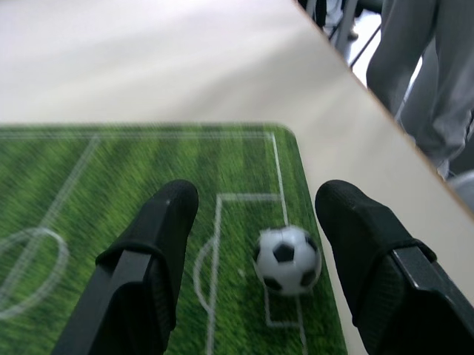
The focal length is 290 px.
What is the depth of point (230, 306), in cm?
10.4
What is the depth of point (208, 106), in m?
0.210
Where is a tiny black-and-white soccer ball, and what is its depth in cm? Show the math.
Pixel: (286, 255)
Opposite edges: (281, 227), (293, 295)
Size in pixels = √((293 - 281)² + (295 - 227)²) = 69 px
True size ≈ 2.4 cm
Distance = focal length × true size / size in pixels = 290 × 2.4 / 69 = 10.1 cm
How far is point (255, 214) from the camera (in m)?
0.134
